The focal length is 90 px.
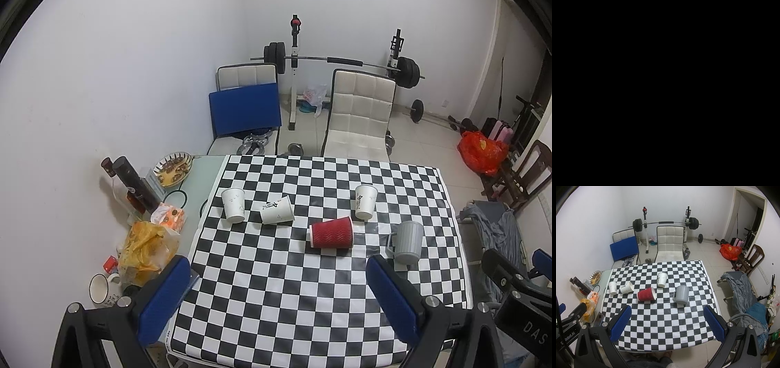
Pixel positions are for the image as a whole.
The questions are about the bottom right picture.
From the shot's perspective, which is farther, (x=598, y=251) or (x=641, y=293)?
(x=598, y=251)

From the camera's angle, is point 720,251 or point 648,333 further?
point 720,251

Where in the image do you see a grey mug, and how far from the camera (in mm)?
(681,295), 514 mm

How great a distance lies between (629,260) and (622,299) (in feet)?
2.743

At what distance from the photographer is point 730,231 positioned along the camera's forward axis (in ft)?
6.526

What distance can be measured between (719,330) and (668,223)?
7.667 feet

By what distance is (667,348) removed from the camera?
0.393 meters

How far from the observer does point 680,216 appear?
176.4 centimetres

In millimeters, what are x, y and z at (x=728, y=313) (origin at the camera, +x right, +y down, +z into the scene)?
(1060, 559, 1163)

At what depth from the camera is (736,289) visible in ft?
3.660

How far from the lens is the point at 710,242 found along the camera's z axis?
242.4cm

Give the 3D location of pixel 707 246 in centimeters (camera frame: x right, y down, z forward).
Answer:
(119.0, -104.7, 226.6)

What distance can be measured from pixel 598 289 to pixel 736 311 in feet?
5.918

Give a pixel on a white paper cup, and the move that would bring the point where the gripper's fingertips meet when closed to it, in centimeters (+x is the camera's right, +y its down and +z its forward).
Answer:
(626, 288), offset (-28.3, 1.1, 42.4)

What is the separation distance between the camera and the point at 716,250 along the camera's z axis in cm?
217.8

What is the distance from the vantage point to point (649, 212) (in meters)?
1.585

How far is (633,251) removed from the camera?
1.262m

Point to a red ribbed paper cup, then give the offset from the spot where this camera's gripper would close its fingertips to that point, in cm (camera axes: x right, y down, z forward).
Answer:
(646, 293), offset (-13.0, 4.2, 38.5)

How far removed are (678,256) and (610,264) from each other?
1.069 metres

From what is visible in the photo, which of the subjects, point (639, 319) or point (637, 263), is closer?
point (639, 319)
